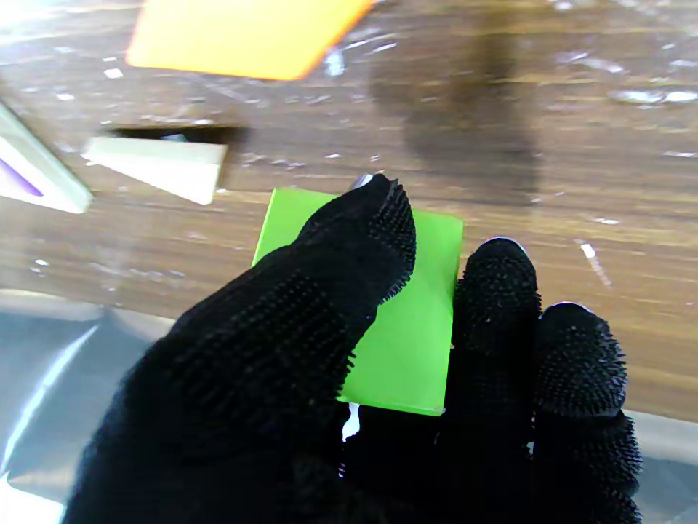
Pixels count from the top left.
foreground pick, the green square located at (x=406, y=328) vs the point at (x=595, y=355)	The point at (x=595, y=355).
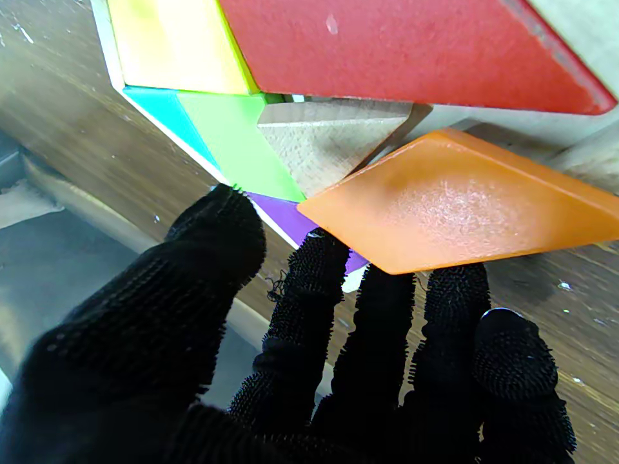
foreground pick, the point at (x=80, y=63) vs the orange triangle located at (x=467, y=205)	The orange triangle located at (x=467, y=205).
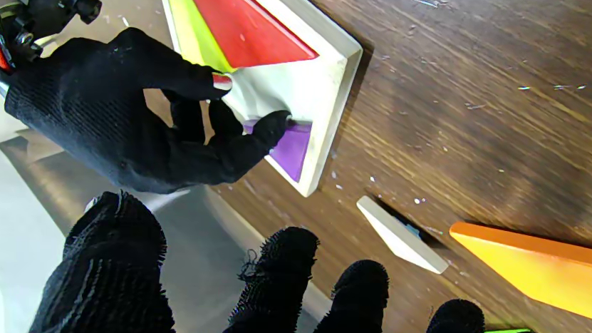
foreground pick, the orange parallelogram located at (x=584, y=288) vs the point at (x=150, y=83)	The orange parallelogram located at (x=584, y=288).
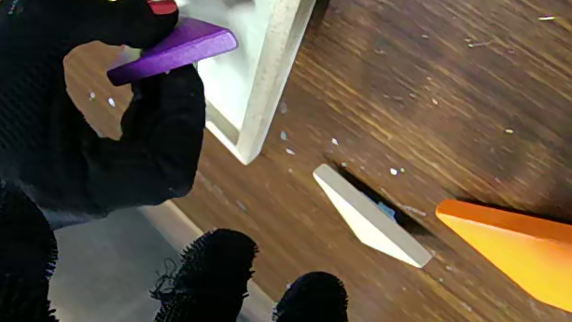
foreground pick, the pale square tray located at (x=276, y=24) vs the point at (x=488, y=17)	The point at (x=488, y=17).
